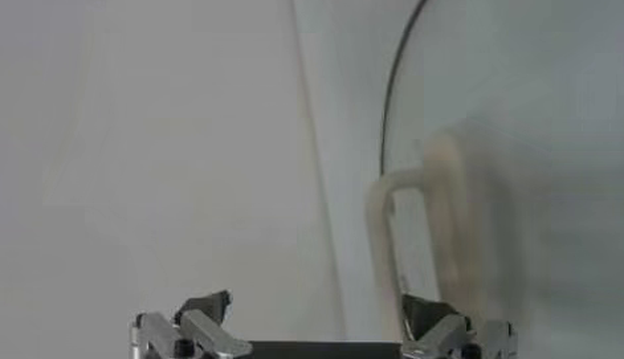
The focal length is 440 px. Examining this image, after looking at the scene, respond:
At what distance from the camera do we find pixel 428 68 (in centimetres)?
27.1

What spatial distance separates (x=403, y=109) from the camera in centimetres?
30.8

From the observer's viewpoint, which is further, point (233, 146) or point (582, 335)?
point (233, 146)

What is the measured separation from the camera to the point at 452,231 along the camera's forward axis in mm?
273

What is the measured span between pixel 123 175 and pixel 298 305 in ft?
0.861

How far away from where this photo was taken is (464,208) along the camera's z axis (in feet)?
0.846

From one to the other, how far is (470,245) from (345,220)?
0.712ft

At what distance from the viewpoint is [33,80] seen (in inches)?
19.80

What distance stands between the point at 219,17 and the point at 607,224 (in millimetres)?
492

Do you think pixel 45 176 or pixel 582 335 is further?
pixel 45 176

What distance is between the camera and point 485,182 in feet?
0.773

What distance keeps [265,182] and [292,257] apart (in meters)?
0.099

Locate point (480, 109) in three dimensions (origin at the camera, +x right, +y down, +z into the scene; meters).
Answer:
(0.088, -0.036, 0.231)

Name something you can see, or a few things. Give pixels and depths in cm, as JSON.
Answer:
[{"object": "cover", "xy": [563, 199], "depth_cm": 18.9}]

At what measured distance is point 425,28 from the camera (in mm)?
266

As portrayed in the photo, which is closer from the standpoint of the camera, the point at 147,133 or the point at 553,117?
the point at 553,117

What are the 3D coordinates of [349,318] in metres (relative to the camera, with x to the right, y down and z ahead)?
(0.044, 0.167, 0.520)

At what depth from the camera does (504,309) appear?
0.249 m
